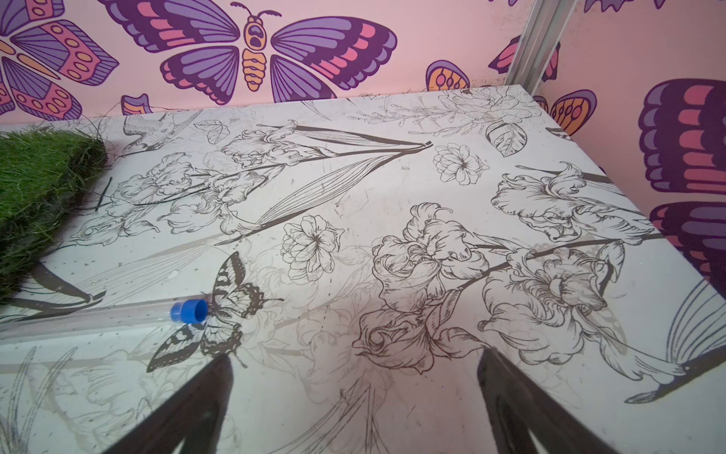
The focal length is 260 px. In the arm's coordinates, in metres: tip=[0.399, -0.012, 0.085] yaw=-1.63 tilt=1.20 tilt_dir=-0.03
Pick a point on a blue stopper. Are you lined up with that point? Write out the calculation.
Blue stopper: pixel (190, 311)
Where the gripper would land if lowered vertically: (364, 406)
Error right in the image ≈ -0.122 m
Error up in the image ≈ 0.049 m
Image right, in the arm's axes = (cos(yaw), sin(yaw)) = (cos(-1.63), sin(-1.63)) = (-0.059, -0.998)
Image up, in the arm's axes = (-sin(yaw), cos(yaw)) = (0.998, -0.059)
Move = error right × image right + error up × image up = -0.122 × (-0.059, -0.998) + 0.049 × (0.998, -0.059) = (0.056, 0.119) m
Target = tip + move = (0.399, -0.012) + (0.056, 0.119) = (0.455, 0.107) m
Distance to move = √(0.056² + 0.119²) = 0.132 m
Lined up (within 0.02 m)? 0.132 ≥ 0.02, so no
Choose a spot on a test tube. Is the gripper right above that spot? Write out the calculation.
Test tube: pixel (119, 317)
Where the gripper would land if lowered vertically: (364, 406)
Error right in the image ≈ -0.183 m
Error up in the image ≈ 0.050 m
Image right, in the arm's axes = (cos(yaw), sin(yaw)) = (cos(-1.63), sin(-1.63)) = (-0.059, -0.998)
Image up, in the arm's axes = (-sin(yaw), cos(yaw)) = (0.998, -0.059)
Move = error right × image right + error up × image up = -0.183 × (-0.059, -0.998) + 0.050 × (0.998, -0.059) = (0.061, 0.180) m
Target = tip + move = (0.399, -0.012) + (0.061, 0.180) = (0.460, 0.168) m
Distance to move = √(0.061² + 0.180²) = 0.190 m
Lined up (within 0.02 m)? 0.190 ≥ 0.02, so no
